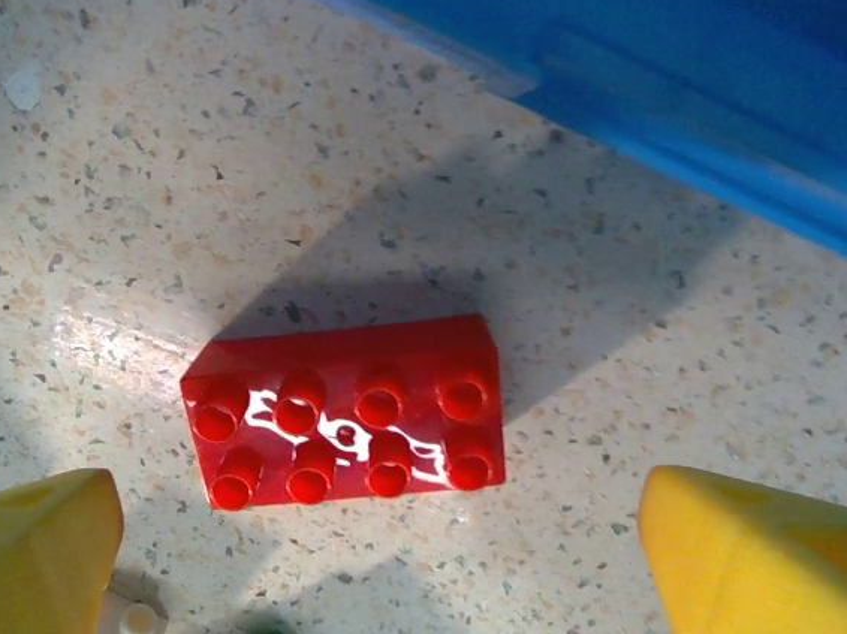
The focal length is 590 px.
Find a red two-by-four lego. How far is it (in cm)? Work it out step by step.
Pixel: (346, 417)
Edge pixels: (192, 430), (502, 399)
Size in the image = √((502 − 192)² + (430 − 399)²) = 312 px
True size ≈ 6.1 cm
Distance from the camera = focal length × true size ÷ size in the image = 590 × 6.1 ÷ 312 = 11.5 cm
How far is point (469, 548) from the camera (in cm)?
14.8
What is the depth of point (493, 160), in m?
0.121
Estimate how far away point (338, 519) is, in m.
0.147
